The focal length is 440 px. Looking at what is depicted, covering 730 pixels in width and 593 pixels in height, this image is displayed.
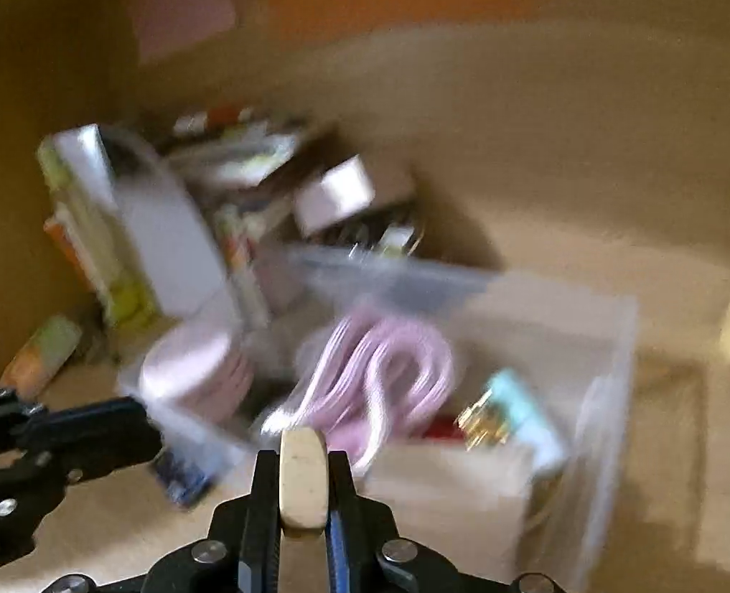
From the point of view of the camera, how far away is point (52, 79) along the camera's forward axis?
1.243ft

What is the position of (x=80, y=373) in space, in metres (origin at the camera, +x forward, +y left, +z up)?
(0.380, 0.288, -0.072)

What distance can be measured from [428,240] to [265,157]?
0.521 feet

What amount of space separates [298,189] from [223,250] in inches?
3.16

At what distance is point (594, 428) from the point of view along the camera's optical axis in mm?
221

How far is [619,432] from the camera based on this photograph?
0.492ft

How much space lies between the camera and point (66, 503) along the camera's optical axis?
0.819 feet

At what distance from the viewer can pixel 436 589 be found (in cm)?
6.3

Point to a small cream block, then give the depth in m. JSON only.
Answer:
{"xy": [303, 480], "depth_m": 0.094}

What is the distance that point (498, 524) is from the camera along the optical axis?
139 mm

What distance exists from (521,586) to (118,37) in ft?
1.870

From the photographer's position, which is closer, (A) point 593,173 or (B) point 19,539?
(B) point 19,539

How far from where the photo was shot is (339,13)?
30.1 centimetres

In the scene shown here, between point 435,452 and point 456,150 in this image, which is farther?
point 456,150

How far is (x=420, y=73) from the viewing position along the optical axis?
308 mm

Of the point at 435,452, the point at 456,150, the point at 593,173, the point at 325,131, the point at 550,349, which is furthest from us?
the point at 325,131

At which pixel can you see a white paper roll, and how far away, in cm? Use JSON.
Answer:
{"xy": [447, 489], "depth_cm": 15.9}

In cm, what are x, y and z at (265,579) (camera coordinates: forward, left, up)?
(6.7, 1.7, -5.1)

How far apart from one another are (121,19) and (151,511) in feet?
1.626
